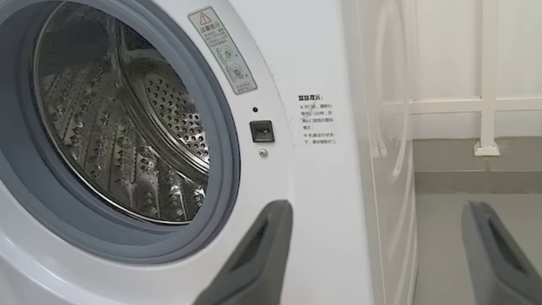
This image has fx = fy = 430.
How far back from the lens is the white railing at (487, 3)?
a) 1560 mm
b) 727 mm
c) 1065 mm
c

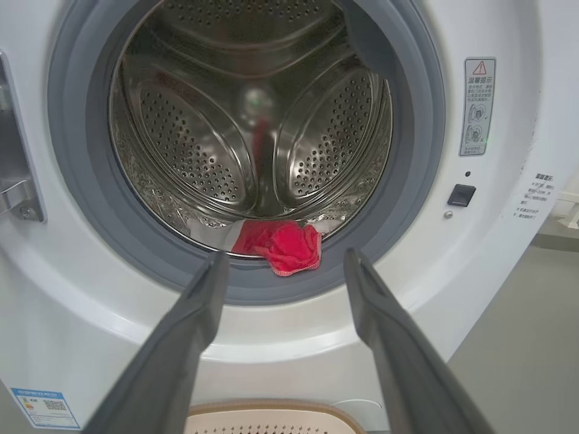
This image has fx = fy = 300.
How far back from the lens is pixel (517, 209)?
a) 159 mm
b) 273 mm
b

